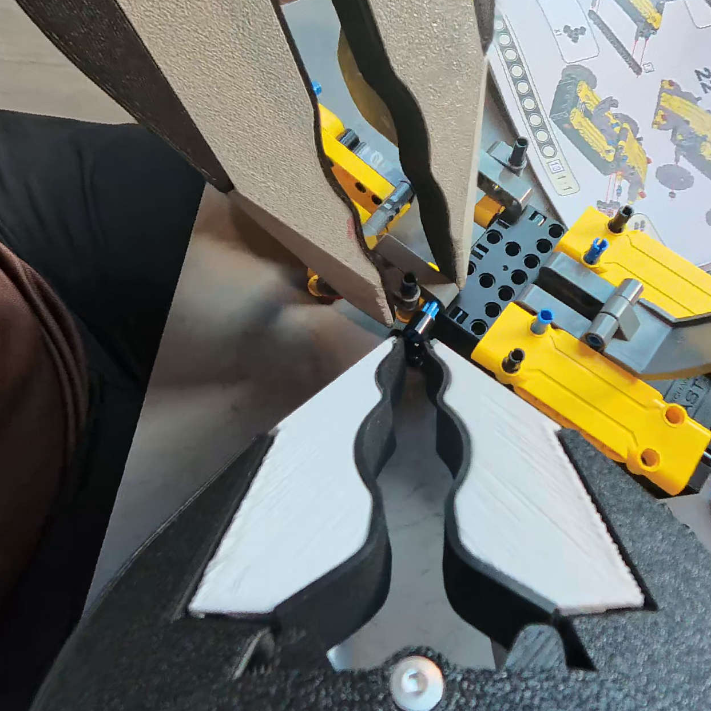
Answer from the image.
Question: Along the viewing direction, how far away is the open instruction booklet at 644,79? A rough figure will do. Say it as you would aloud.
Answer: two hundred six millimetres

Question: How far away from the viewer does the surface at 399,352 sit? A rough figure will do. Say it as you would aloud.
Answer: one hundred thirty-three millimetres

Question: Report the depth value at the surface at 267,118. A rough figure will do. Say it as you would aloud.
Answer: one hundred five millimetres

Question: Say whether the surface at 111,365 sits closer to the lens than the surface at 676,354 does. Write 1 for yes and 0 for no.
Answer: 0

